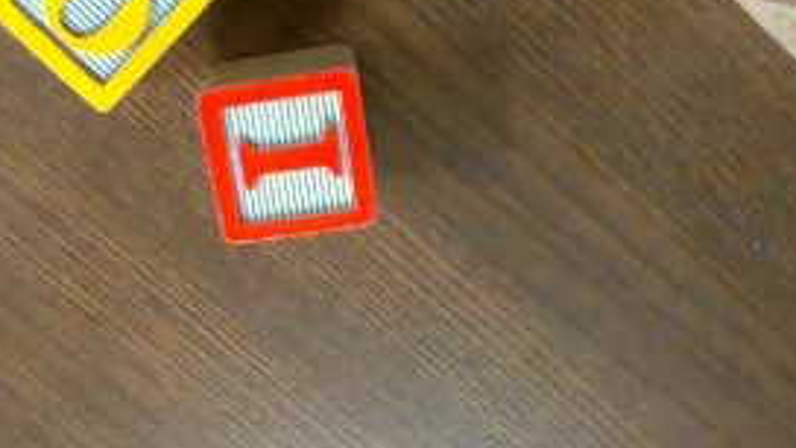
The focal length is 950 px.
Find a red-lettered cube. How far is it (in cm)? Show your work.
Position in the image: (282, 101)
Edge pixels: (209, 157), (365, 134)
Size in pixels = √((365 − 209)² + (157 − 134)²) = 158 px
Real size ≈ 2.9 cm
Distance = focal length × real size / size in pixels = 950 × 2.9 / 158 = 17.4 cm
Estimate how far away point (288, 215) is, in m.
0.179
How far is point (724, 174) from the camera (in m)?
0.202
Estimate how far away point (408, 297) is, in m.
0.216
